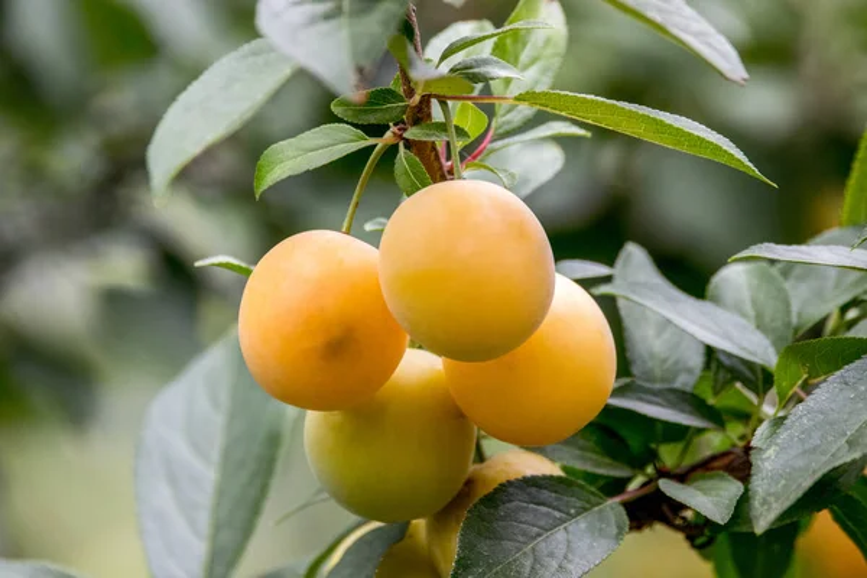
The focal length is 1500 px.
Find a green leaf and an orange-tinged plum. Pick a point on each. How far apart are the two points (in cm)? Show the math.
Green leaf: at (642, 126), depth ≈ 29.4 cm
Orange-tinged plum: at (467, 269), depth ≈ 28.5 cm
Offset across the image ≈ 4.5 cm
Depth offset = 29.4 − 28.5 = 0.9 cm
Total distance = √(offset across the image² + depth offset²) = √(4.5² + 0.9²) = 4.6 cm
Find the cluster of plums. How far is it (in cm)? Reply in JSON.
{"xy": [461, 357], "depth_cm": 29.4}
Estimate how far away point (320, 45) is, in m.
0.255
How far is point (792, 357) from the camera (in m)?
0.330
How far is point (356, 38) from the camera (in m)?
0.255
